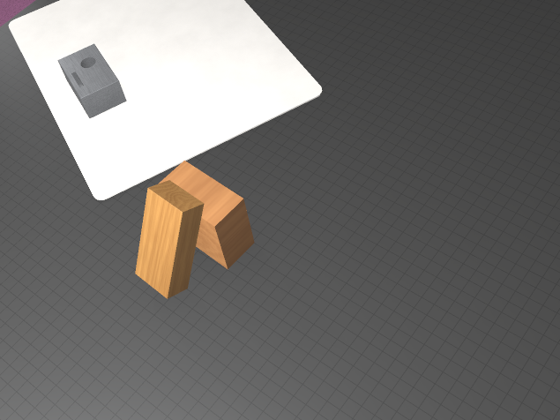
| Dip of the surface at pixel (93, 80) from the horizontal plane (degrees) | 0 |
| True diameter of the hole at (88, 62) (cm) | 2 |
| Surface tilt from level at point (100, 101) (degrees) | 90 |
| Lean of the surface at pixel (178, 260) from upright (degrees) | 1 |
